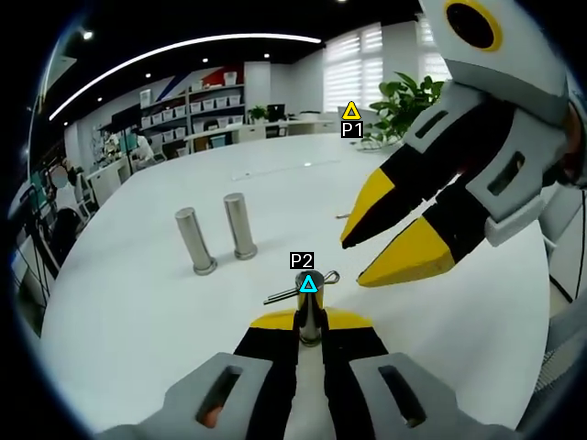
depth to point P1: 1202 mm
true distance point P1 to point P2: 1438 mm
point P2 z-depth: 91 mm
